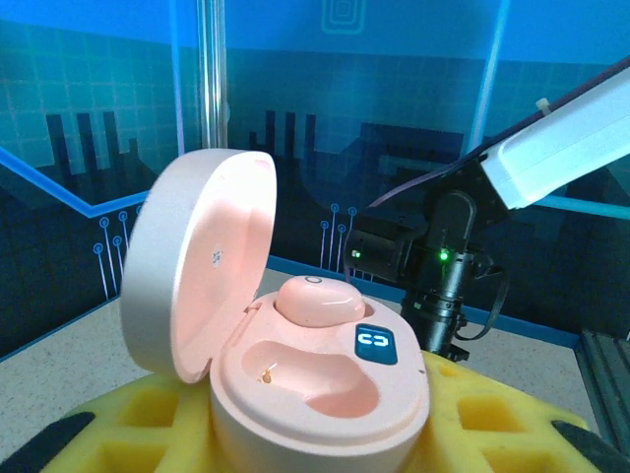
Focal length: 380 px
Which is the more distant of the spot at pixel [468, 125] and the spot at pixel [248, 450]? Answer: the spot at pixel [468, 125]
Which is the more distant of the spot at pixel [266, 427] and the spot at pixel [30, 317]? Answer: the spot at pixel [30, 317]
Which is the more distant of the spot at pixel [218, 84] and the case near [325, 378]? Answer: the spot at pixel [218, 84]
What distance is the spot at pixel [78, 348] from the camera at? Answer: 52.1 centimeters
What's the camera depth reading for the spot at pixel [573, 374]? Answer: 52.8 centimeters
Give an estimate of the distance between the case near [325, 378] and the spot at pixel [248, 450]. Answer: 1.8 centimeters
